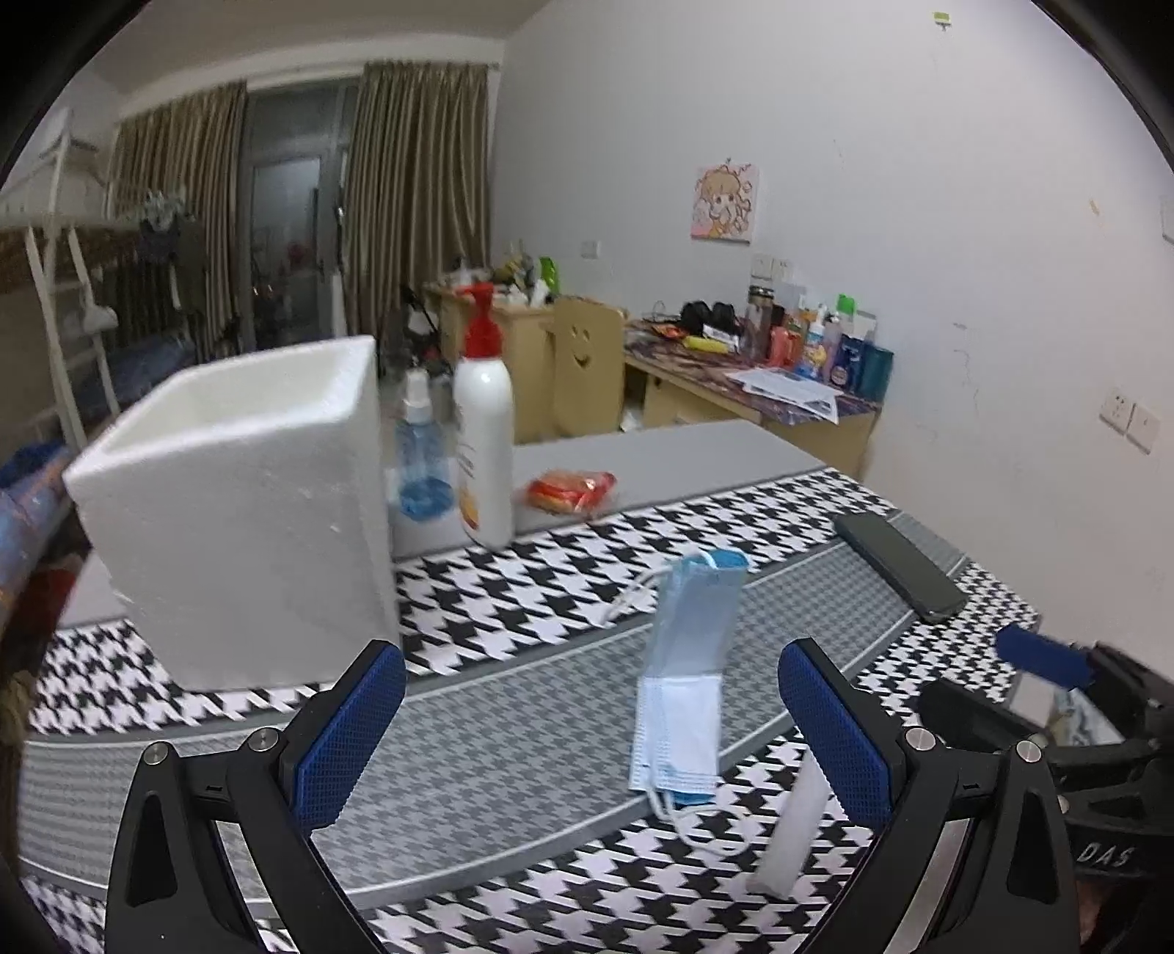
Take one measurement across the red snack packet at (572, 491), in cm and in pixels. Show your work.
Real size ≈ 7.2 cm
Endpoints: (526, 490), (606, 493)
Size in pixels = √((606 - 526)² + (493 - 490)²) = 80 px
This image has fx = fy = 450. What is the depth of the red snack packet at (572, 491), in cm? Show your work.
Distance from the camera = focal length · real size / size in pixels = 450 · 7.2 / 80 = 40.5 cm
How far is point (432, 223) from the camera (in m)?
2.894
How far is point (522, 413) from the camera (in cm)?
187.5
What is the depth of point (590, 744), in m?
0.217
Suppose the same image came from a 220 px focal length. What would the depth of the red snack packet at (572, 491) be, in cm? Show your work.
Distance from the camera = focal length · real size / size in pixels = 220 · 7.2 / 80 = 19.8 cm
